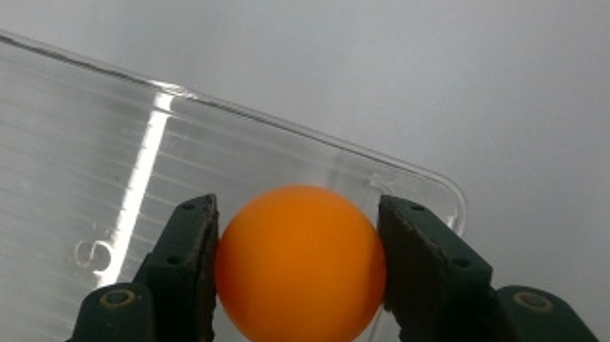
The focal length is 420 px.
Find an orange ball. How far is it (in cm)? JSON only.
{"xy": [299, 272], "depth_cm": 7.7}
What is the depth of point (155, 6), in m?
0.196
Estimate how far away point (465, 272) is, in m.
0.062
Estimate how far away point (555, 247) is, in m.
0.187
